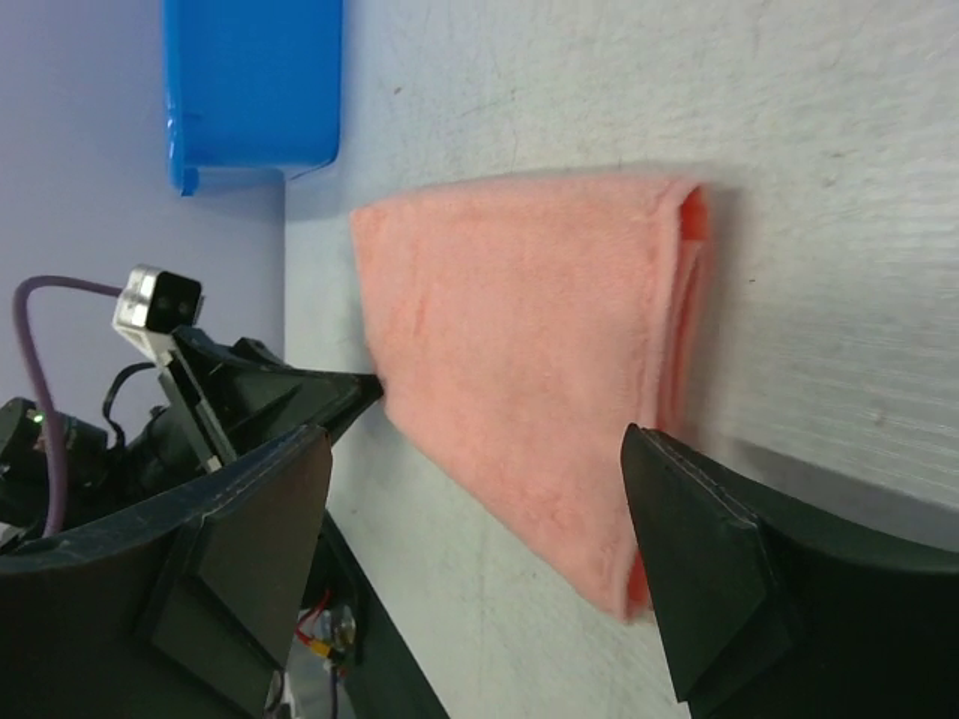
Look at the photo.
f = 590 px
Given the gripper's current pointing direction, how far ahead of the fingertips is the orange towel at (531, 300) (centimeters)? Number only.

6.7

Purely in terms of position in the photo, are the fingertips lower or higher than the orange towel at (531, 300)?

Lower.

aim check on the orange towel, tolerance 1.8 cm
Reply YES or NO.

NO.

